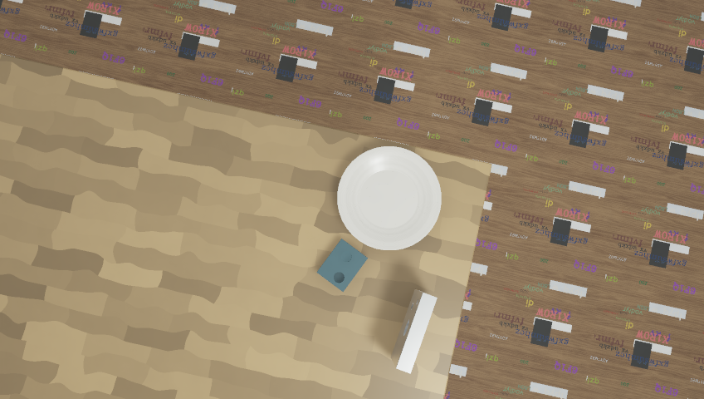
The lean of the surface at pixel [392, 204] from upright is 90 deg.
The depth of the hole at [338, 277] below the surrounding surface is 0.8 centimetres.
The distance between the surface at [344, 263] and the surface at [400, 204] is 13.9 centimetres.
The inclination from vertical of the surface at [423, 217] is 64 deg.
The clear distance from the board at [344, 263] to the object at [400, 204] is 1.5 centimetres.
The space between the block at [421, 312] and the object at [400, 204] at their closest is 7.2 centimetres.
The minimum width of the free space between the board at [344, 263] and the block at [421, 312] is 9.6 centimetres.
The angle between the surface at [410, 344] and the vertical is 89 deg.
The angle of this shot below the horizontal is 85 deg.
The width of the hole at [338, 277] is 1.8 centimetres.
